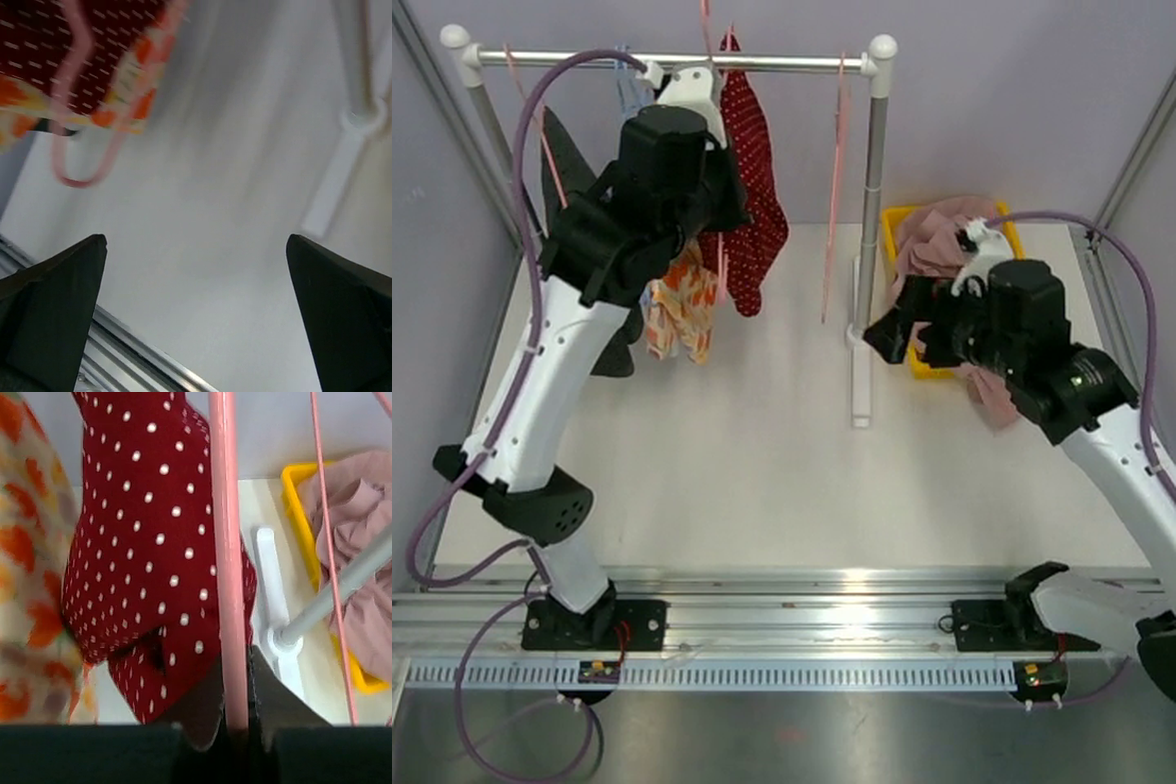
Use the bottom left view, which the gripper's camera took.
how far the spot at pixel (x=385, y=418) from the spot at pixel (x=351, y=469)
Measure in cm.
8.9
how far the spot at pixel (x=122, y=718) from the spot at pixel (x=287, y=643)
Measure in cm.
23.7
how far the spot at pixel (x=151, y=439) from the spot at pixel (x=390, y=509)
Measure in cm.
46.4
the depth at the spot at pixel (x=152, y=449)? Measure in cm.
17.3
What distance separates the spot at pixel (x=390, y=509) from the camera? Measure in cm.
53.8
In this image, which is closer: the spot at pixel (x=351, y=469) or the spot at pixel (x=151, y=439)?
spot at pixel (x=151, y=439)
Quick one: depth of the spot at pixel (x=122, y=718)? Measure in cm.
54.4
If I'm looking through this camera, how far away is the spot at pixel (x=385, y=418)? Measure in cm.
59.9
